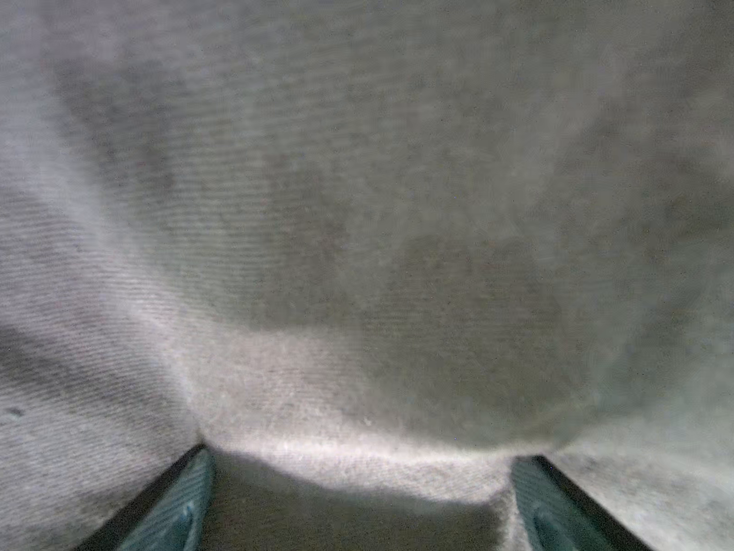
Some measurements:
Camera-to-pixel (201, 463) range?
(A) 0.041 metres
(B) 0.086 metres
B

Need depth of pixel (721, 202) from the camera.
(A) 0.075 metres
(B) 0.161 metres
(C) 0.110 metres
A

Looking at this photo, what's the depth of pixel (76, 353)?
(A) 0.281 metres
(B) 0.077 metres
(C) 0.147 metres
B

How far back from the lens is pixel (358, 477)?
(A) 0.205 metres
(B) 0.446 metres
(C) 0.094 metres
C

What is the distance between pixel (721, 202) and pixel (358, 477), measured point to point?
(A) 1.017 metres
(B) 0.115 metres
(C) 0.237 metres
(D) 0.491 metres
B

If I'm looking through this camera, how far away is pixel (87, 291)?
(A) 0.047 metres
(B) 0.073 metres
B

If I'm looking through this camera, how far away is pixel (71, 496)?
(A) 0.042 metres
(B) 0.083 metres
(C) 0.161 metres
B

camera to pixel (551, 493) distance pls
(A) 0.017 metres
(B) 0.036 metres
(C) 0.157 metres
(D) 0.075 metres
D

